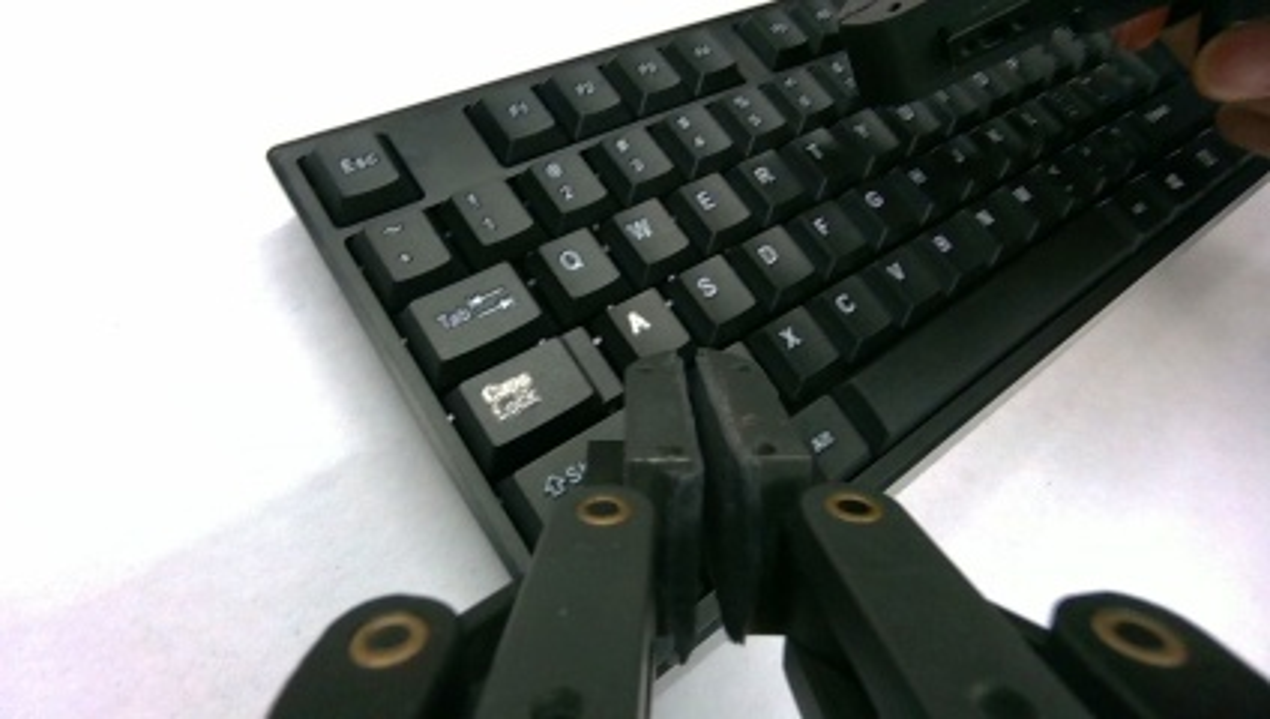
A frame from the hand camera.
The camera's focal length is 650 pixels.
[INFO] camera-to-keyboard at [663, 196] distance: 152 mm
[INFO] the key at [525, 402] width (real): 17 mm
[INFO] the key at [525, 402] estimated length: 25 mm
[INFO] the key at [525, 402] observed depth: 119 mm
